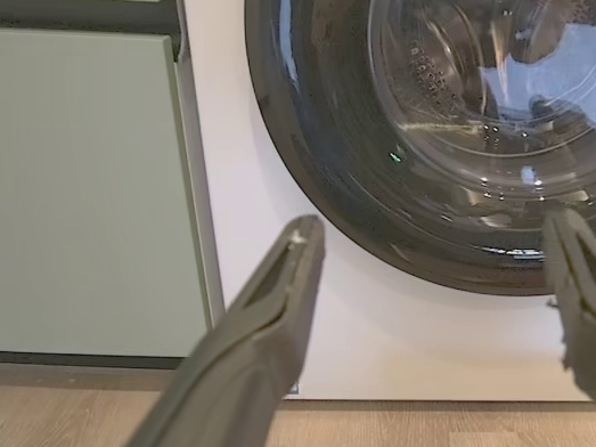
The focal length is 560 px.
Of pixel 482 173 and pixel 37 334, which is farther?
pixel 37 334

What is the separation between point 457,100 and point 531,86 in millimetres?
72

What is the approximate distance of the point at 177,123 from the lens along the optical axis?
0.56 m

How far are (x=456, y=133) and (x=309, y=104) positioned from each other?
14.5 cm

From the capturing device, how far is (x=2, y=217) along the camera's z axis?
2.158 feet

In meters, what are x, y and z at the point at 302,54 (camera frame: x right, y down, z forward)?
(0.003, -0.140, 0.466)

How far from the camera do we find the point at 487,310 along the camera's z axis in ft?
2.00

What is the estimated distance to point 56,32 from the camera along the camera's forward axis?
52.8 centimetres

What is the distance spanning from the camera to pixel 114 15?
0.51 meters

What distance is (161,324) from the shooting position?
0.72m

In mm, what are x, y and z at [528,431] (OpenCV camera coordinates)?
(285, 266, 684)

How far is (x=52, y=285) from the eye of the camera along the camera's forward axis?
704mm

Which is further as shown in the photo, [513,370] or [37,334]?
[37,334]

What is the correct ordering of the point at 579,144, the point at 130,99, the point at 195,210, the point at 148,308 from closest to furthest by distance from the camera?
the point at 579,144, the point at 130,99, the point at 195,210, the point at 148,308

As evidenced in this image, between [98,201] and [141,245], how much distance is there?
63 mm

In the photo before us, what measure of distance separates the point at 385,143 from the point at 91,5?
0.27m

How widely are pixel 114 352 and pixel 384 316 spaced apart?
33.2 cm

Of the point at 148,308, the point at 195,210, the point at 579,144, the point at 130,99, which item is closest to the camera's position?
the point at 579,144

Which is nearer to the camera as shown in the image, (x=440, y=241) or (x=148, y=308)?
(x=440, y=241)

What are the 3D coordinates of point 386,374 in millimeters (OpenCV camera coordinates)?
(108, 183, 694)

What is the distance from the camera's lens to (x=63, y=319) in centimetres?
73.4

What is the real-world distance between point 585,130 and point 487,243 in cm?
14.8

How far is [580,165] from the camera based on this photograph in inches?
19.62
